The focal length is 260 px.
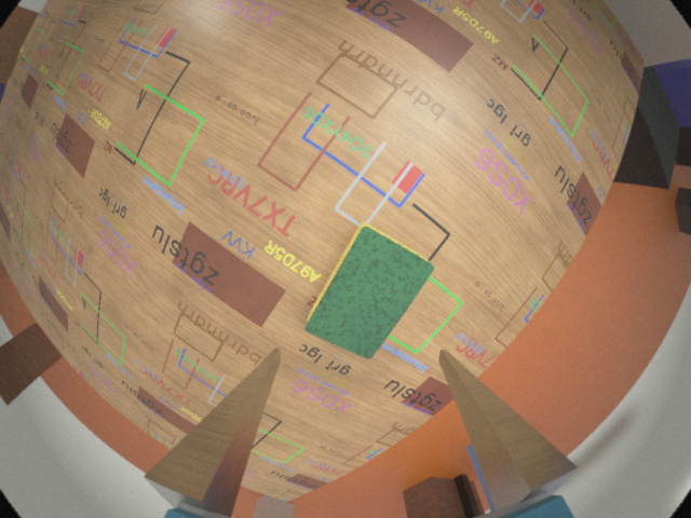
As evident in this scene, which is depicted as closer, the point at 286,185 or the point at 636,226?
the point at 286,185

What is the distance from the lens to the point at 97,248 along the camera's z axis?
218mm

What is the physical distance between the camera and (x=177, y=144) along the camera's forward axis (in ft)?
0.627

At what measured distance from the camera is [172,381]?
0.891ft

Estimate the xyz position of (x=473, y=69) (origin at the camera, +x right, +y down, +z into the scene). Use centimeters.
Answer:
(11.8, -17.5, 17.3)

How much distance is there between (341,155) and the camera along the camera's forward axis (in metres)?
0.199

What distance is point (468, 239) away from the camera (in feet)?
0.718

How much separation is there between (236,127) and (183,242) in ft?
0.394

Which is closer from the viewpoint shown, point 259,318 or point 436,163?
point 436,163

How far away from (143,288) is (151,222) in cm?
8.2

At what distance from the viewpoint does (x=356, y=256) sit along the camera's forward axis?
0.194 metres

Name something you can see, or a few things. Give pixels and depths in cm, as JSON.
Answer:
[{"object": "sponge", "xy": [367, 291], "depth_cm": 20.2}]

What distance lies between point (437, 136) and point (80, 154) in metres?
0.417

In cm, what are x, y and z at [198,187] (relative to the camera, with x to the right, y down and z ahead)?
(-13.5, -6.6, 20.4)

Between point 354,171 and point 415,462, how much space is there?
7.351 ft

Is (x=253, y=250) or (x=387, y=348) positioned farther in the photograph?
(x=387, y=348)

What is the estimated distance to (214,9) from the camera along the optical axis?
14.9cm

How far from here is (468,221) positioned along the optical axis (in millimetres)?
214
